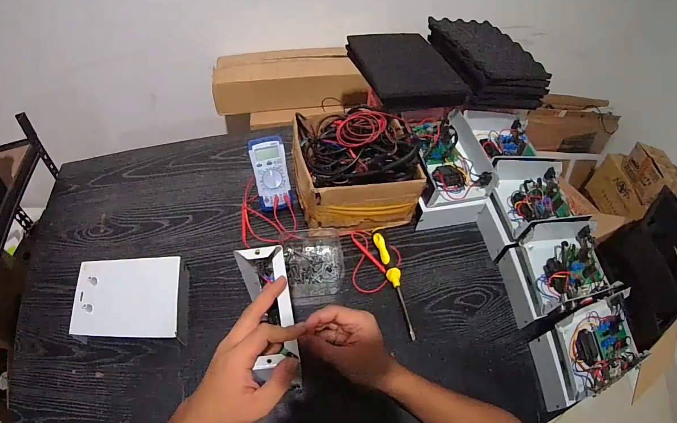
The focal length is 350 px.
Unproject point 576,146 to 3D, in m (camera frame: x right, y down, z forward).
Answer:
(1.285, -0.323, 1.532)

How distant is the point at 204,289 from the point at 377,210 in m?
0.334

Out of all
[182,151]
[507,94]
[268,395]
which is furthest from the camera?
[182,151]

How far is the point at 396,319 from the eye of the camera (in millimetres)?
563

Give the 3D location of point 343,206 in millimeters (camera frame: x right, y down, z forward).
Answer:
(9, -8, 591)

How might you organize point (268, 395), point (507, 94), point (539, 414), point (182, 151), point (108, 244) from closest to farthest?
point (268, 395), point (539, 414), point (108, 244), point (507, 94), point (182, 151)

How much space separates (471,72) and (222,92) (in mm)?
701

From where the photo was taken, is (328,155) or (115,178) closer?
(328,155)

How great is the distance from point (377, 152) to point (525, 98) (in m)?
0.414

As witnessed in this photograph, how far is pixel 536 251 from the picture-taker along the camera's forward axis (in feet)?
1.845

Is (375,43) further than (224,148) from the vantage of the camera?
No

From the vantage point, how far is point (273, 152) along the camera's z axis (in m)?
0.653

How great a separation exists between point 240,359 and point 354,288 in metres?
0.312

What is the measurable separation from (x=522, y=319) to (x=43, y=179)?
1850 millimetres

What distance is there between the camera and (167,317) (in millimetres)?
465

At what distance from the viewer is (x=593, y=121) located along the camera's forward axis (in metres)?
1.430

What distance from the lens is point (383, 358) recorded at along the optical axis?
15.81 inches

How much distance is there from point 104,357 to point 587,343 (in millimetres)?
825

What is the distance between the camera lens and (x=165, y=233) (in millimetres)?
630

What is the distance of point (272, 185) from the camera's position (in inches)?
25.67

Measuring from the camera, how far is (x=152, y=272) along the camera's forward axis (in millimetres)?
511

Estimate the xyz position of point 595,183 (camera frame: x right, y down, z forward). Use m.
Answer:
(1.381, -0.129, 1.491)
